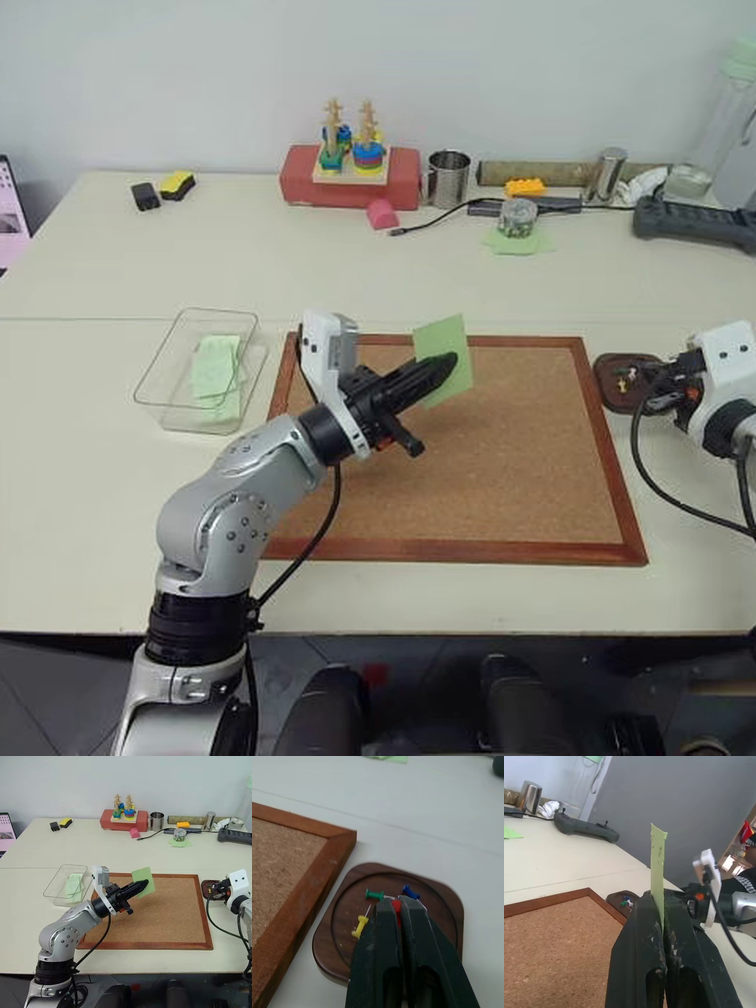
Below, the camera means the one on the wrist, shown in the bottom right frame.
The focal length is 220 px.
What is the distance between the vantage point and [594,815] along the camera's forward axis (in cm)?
77.7

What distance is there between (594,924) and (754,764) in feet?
3.19

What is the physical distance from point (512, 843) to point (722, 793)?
810 millimetres

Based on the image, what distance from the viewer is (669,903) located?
0.08 metres

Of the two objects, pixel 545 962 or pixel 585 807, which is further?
pixel 585 807

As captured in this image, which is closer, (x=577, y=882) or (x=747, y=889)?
(x=577, y=882)

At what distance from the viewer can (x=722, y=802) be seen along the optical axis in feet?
2.92

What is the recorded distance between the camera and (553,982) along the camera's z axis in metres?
0.20

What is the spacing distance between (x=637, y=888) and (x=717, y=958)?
44.2 centimetres

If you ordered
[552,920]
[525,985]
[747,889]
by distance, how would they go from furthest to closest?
[747,889]
[552,920]
[525,985]

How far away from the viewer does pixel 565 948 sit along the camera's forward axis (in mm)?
239

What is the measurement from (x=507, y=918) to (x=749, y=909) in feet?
1.04

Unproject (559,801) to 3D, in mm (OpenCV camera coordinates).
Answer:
(-247, -283, 764)

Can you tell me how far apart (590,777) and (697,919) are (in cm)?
69.4

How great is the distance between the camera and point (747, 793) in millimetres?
932

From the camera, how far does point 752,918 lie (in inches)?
11.96

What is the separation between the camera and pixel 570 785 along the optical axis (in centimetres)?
77.1

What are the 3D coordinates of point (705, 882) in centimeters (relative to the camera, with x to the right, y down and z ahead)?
(10.7, 0.0, 30.1)

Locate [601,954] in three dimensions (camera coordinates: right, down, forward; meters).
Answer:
(-0.034, 0.086, 0.253)

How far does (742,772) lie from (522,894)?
94.9 centimetres

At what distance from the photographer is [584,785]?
31.56 inches

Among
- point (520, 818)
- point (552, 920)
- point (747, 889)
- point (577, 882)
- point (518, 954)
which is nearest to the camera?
point (518, 954)

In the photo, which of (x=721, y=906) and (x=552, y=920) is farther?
(x=721, y=906)
